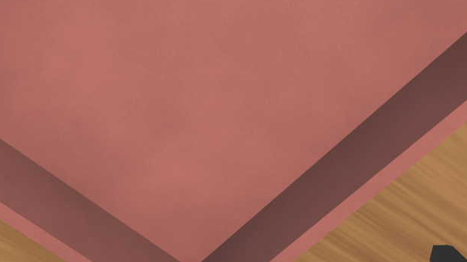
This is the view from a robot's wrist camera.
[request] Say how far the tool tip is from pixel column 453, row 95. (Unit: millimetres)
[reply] 138 millimetres
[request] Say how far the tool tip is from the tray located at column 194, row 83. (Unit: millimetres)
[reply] 127 millimetres
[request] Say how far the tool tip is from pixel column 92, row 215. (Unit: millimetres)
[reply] 146 millimetres
